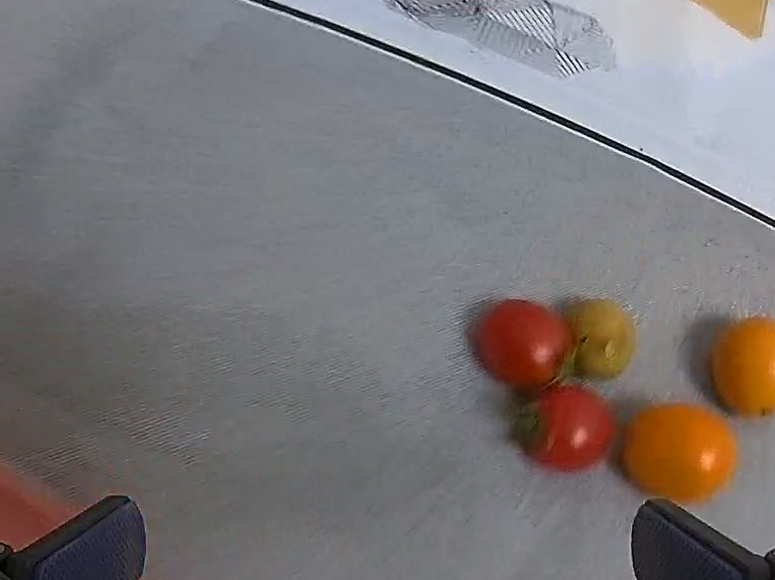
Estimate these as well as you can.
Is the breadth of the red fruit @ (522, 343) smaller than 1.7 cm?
no
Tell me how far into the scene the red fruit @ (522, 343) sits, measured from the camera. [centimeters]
Close to 26 cm.
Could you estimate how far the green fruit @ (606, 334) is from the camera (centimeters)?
Depth: 26 cm.
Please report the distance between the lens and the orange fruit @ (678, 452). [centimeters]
24 cm from the camera.
